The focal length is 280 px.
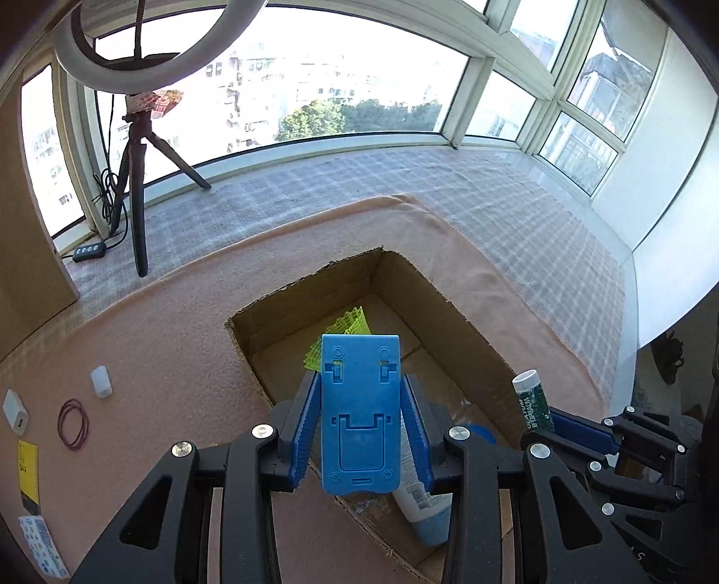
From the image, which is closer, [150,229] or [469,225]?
[150,229]

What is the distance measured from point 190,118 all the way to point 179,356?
375 millimetres

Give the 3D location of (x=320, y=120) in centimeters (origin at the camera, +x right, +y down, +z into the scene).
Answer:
(-8.5, -38.2, 47.2)

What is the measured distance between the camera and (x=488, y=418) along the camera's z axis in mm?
242

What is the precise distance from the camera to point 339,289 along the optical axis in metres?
0.26

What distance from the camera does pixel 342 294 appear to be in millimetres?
272

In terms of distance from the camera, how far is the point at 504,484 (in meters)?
0.06

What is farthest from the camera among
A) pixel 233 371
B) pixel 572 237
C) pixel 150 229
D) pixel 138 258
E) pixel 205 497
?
pixel 572 237

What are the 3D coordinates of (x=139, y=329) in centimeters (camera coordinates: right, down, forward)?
(-23.5, 2.4, 22.2)

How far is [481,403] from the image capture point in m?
0.24

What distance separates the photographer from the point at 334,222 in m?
0.37

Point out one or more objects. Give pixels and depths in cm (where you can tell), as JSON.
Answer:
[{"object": "white charger", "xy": [16, 416]}, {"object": "small white cap", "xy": [101, 381]}, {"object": "blue plastic phone stand", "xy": [360, 404], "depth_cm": 11.8}, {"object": "rubber band", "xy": [73, 425]}, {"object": "ring-light tripod", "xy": [137, 180]}, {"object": "blue lid", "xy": [483, 434]}]

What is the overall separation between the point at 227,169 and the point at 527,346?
538 mm

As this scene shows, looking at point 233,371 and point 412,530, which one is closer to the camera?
point 412,530

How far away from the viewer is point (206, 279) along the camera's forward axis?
0.906 ft

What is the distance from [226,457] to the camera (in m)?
0.07

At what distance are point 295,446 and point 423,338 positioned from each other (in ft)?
0.72

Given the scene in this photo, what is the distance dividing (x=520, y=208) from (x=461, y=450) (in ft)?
2.26
